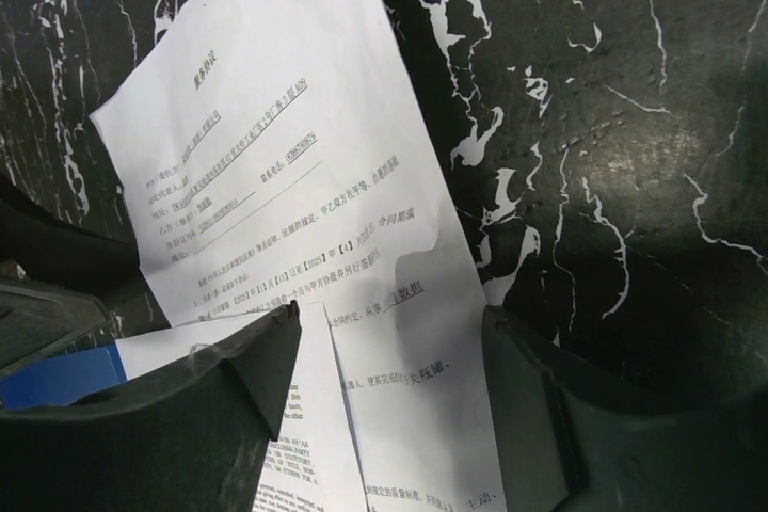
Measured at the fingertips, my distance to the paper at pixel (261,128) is 102 millimetres.
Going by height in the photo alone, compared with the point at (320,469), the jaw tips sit higher.
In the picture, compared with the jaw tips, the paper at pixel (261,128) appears higher.
